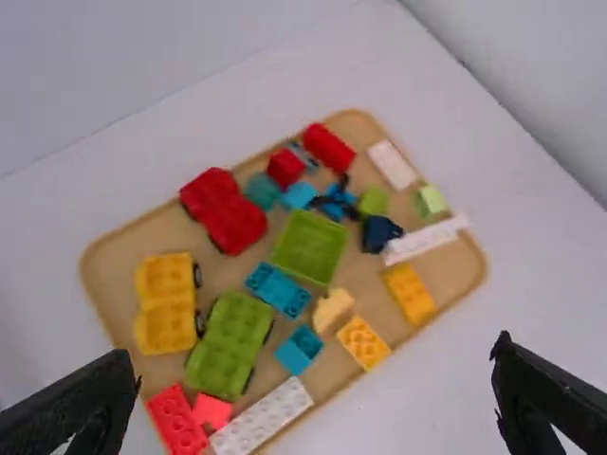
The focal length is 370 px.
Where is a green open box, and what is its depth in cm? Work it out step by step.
Pixel: (310, 246)
Edges: (282, 234), (339, 259)
Size in pixels = sqrt((339 - 282)^2 + (259 - 234)^2) = 62 px
Real size ≈ 6.1 cm
Depth = focal length * real size / size in pixels = 370 * 6.1 / 62 = 36.4 cm
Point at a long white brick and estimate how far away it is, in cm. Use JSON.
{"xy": [263, 416], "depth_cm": 34.2}
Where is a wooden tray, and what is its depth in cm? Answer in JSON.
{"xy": [109, 241], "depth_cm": 39.2}
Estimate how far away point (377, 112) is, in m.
0.486
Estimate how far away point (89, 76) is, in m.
0.380
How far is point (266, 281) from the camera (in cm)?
37.4
